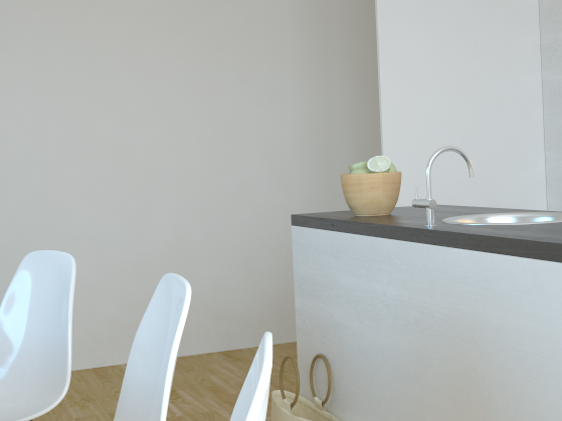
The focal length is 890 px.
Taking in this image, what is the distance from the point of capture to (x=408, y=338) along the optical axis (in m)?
2.45

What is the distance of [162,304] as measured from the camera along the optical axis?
2.08 meters

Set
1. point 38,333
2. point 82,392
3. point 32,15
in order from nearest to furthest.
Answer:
point 38,333
point 82,392
point 32,15

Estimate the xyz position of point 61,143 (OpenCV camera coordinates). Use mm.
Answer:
(-1247, -386, 5113)

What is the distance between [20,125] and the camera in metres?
5.03

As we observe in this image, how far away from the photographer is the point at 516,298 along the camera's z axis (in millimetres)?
1965

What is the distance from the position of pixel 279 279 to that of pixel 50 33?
201 cm

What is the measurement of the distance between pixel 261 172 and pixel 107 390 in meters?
1.65

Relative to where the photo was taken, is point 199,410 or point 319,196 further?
point 319,196

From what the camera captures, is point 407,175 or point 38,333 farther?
point 407,175

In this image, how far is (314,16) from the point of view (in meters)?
5.63

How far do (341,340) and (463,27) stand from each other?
2208 millimetres

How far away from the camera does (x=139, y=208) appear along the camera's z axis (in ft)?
17.3

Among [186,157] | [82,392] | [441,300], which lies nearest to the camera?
[441,300]

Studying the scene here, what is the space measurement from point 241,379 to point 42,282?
2.14 metres

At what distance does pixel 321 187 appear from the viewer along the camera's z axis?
18.7 ft

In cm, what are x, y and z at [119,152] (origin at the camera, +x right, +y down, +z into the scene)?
(-94, -34, 523)

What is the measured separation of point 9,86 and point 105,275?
1.20 m

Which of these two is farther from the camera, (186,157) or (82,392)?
(186,157)

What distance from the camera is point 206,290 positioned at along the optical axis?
5.45 meters

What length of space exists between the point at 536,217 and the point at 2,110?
11.0 ft

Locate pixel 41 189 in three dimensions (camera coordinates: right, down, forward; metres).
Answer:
(-1.35, -0.12, 5.08)

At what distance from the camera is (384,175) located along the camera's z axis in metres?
2.88
